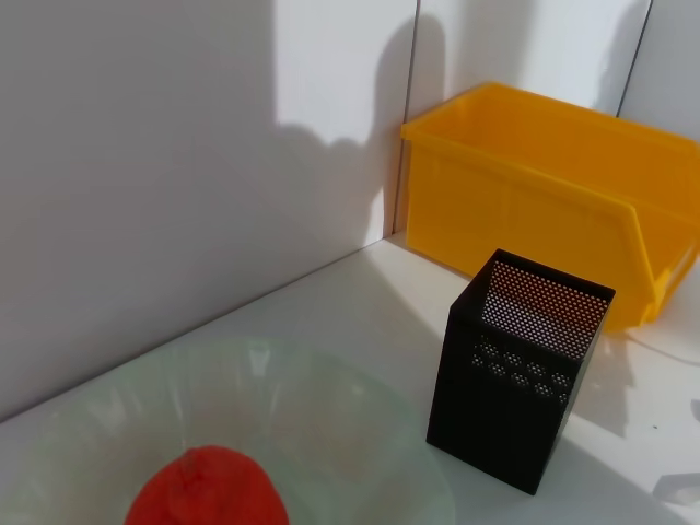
Q: Tell me how far into the scene the spot at (483, 135) sits, measured from the camera. Use m.
A: approx. 0.621 metres
Q: Tell me how far into the scene the spot at (646, 36) sits, measured from the camera. Use m.
A: approx. 0.792 metres
Q: Tell me how far into the scene the spot at (443, 416) sits, measured from the camera. Use m.
A: approx. 0.401 metres
Q: Tell me how far into the scene the spot at (172, 67) sits, measured from the camera. Use m.
A: approx. 0.385 metres
Q: Tell me how far into the scene the spot at (522, 446) sits, measured from the camera. Use m.
A: approx. 0.379 metres
Q: Tell me how far into the scene the spot at (525, 393) sits, measured from the camera. Use m.
A: approx. 0.360 metres
Q: What's the depth to the spot at (510, 277) in m?
A: approx. 0.412 metres
